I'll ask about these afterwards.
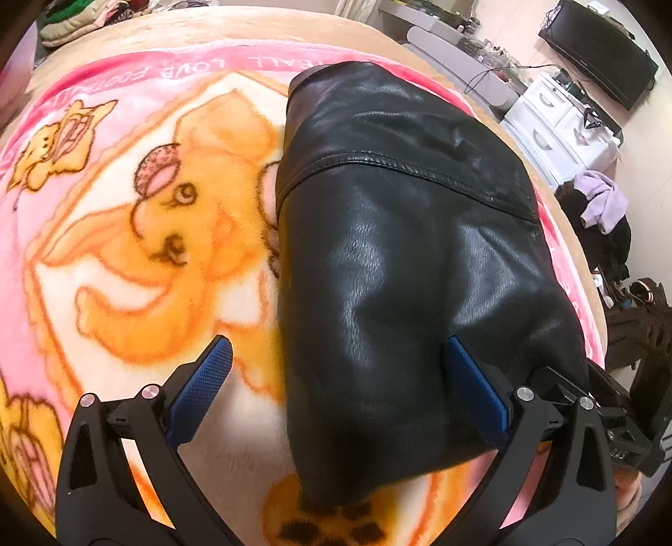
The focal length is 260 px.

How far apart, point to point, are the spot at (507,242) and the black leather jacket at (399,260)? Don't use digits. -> Seventy-nine millimetres
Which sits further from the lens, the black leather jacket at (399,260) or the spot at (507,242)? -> The spot at (507,242)
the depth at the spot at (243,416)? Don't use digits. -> One hundred twenty-four millimetres
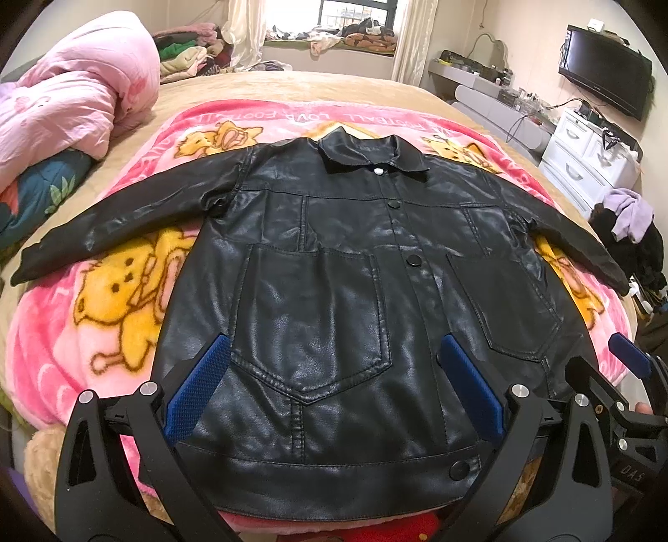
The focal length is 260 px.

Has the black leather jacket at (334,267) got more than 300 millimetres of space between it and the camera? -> No
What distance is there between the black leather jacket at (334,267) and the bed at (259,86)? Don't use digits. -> One thousand one hundred fifty-one millimetres
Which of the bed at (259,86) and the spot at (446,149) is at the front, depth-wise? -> The spot at (446,149)
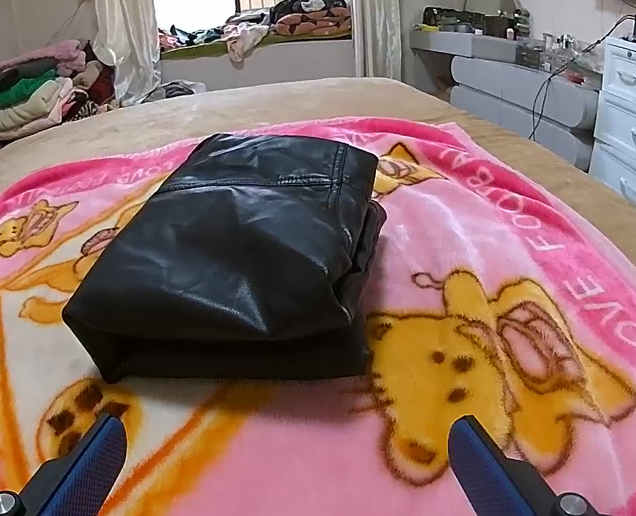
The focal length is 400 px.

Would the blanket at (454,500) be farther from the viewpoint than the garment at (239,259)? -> No
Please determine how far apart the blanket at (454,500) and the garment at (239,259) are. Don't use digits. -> One hundred eighty-five millimetres
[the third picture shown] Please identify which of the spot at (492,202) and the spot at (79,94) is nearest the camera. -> The spot at (492,202)
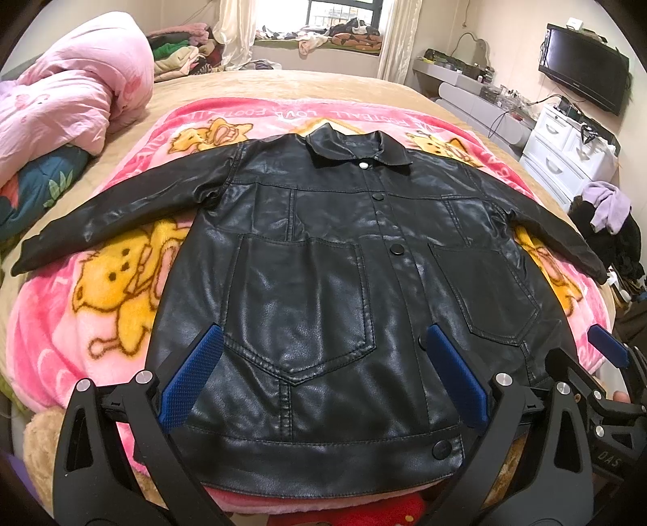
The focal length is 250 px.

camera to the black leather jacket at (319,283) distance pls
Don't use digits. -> Two hundred twenty-five millimetres
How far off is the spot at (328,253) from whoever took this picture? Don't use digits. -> Two hundred fifty-five millimetres
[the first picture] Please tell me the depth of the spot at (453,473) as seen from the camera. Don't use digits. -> One hundred thirty-four millimetres
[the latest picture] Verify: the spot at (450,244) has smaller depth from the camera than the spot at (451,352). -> No
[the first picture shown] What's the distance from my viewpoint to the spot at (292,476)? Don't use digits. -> One hundred thirteen millimetres
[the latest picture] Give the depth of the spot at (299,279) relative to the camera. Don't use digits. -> Two hundred twenty-five millimetres
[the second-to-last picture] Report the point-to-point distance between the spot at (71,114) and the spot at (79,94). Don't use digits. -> One hundred sixty-seven millimetres
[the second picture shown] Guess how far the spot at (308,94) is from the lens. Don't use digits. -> Eight hundred twenty-nine millimetres
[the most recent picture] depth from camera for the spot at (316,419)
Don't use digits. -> One hundred forty-six millimetres
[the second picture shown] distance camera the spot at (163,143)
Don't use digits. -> Four hundred fifty-five millimetres
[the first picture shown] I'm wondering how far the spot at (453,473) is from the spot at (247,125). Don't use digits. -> Three hundred seventy-nine millimetres
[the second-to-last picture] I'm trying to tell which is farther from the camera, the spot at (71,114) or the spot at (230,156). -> The spot at (71,114)
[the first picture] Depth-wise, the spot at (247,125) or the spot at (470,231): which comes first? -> The spot at (470,231)
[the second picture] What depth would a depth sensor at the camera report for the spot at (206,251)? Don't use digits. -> Two hundred thirty-three millimetres
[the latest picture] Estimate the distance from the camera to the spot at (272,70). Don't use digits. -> One thousand two hundred ninety-four millimetres
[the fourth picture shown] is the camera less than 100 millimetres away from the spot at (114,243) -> No
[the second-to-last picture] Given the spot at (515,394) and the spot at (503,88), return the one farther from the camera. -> The spot at (503,88)
